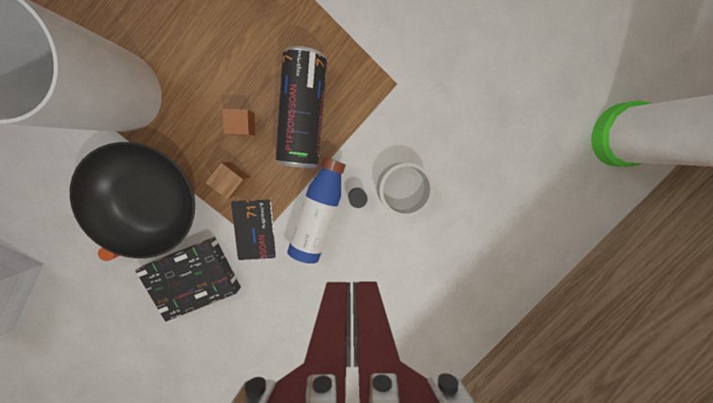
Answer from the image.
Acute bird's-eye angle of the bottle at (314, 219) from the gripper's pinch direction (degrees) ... 70
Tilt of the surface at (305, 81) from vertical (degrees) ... 77
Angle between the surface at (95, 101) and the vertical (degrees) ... 1
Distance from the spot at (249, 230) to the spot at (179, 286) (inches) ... 4.6
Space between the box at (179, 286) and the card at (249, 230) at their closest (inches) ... 0.6
